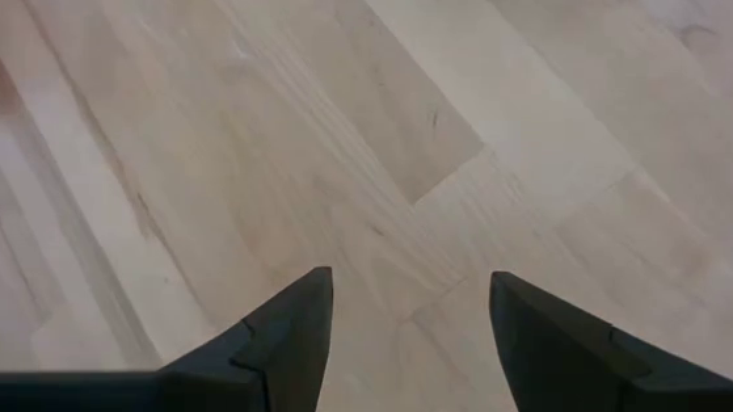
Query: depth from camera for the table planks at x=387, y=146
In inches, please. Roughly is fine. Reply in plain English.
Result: The camera sees the table planks at x=387, y=146 at a depth of 9 inches.
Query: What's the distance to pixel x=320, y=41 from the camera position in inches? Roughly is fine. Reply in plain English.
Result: The depth of pixel x=320, y=41 is 10 inches.
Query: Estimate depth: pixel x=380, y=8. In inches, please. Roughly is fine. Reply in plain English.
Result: Relative to the camera, pixel x=380, y=8 sits at a depth of 9 inches.
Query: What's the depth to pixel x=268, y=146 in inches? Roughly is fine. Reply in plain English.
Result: From the viewpoint of this photo, pixel x=268, y=146 is 10 inches away.
